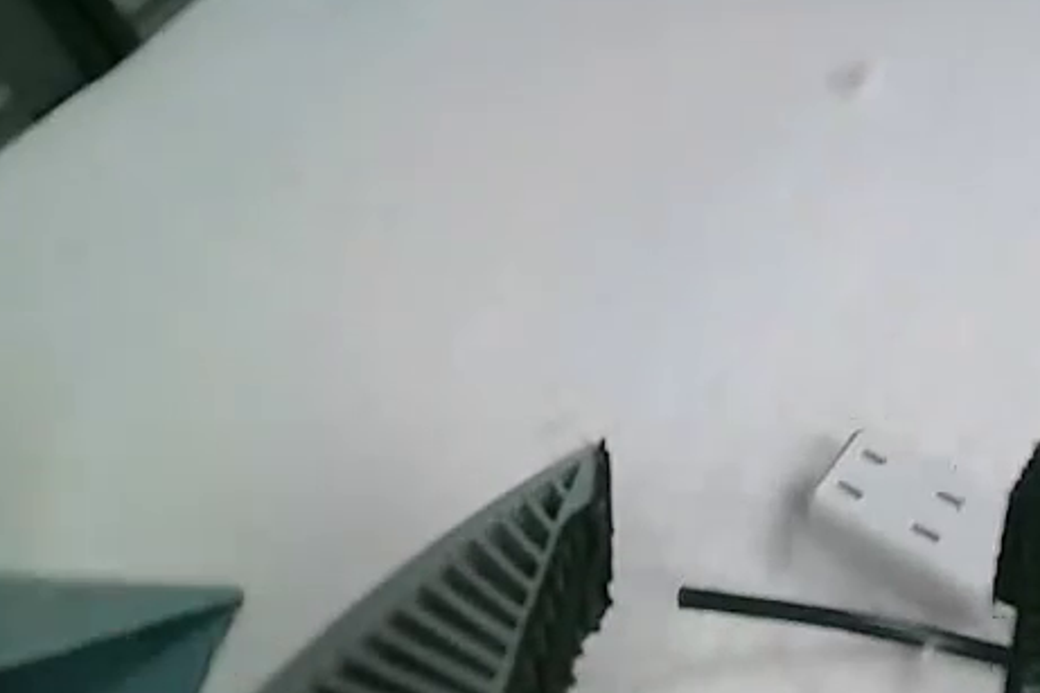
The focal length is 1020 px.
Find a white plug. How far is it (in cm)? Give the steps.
Location: (910, 518)
Endpoints: (885, 579), (958, 470)
Size in the image = √((958 − 885)² + (579 − 470)²) = 131 px
Real size ≈ 3.2 cm
Distance from the camera = focal length × real size ÷ size in the image = 1020 × 3.2 ÷ 131 = 24.9 cm
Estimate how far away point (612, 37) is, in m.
0.436
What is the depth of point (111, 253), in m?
0.379
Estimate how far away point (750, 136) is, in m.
0.380
